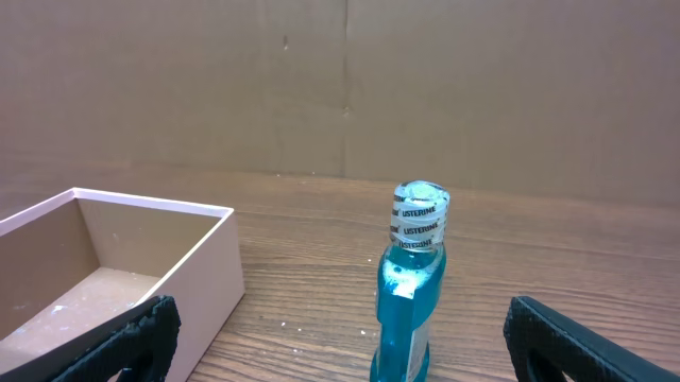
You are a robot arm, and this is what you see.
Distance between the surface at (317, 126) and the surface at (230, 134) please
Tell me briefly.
16.9cm or so.

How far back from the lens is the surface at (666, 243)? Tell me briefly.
Its depth is about 45.6cm.

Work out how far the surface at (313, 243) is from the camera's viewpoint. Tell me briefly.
Close to 45.2cm.

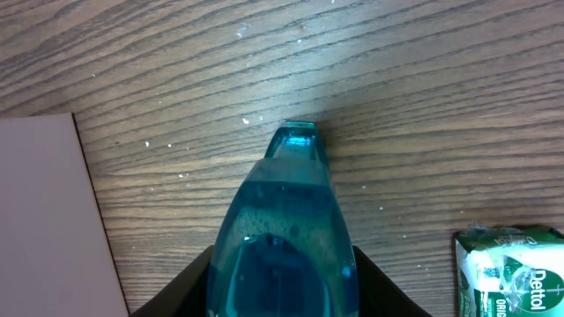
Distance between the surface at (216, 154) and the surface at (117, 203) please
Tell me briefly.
9.3cm or so.

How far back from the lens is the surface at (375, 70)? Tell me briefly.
Its depth is about 17.2cm.

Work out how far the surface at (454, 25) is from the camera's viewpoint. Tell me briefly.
Close to 16.1cm.

